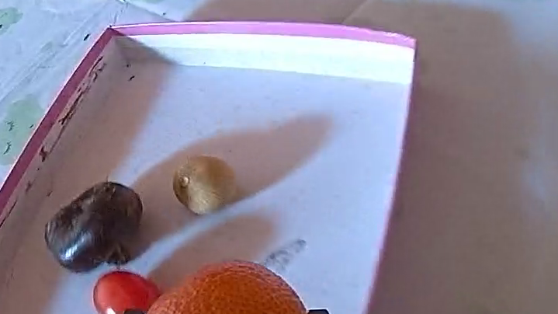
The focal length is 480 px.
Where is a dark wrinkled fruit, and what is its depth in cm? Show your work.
Pixel: (95, 225)
Edge pixels: (57, 260), (141, 201)
Size in the image = sqrt((141 - 57)^2 + (260 - 201)^2) = 103 px
Actual size: about 4.6 cm
Depth = focal length * actual size / size in the image = 480 * 4.6 / 103 = 21.4 cm
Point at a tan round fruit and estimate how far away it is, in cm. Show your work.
Pixel: (205, 183)
Edge pixels: (178, 199), (231, 167)
Size in the image = sqrt((231 - 178)^2 + (199 - 167)^2) = 62 px
Actual size: about 2.7 cm
Depth = focal length * actual size / size in the image = 480 * 2.7 / 62 = 20.9 cm
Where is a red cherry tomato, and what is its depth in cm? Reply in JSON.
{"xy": [123, 297], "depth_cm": 18.7}
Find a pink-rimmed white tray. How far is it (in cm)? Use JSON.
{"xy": [257, 31], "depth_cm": 24.3}
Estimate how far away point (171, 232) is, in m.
0.22
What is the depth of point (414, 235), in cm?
19.4
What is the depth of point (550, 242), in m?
0.17
